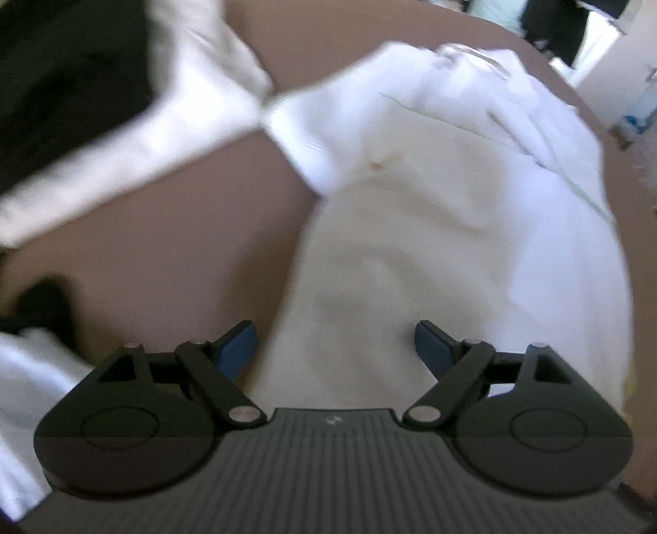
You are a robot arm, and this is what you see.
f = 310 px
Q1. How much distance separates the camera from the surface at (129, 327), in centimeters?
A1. 14.2 cm.

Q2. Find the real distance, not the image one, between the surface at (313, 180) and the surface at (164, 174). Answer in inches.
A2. 4.0 in.

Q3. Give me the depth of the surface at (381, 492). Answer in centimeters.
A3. 4.3 cm.

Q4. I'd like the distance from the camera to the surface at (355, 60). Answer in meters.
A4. 0.267 m.

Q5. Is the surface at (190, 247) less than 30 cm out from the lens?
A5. Yes.

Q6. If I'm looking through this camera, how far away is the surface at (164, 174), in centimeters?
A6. 17.7 cm.

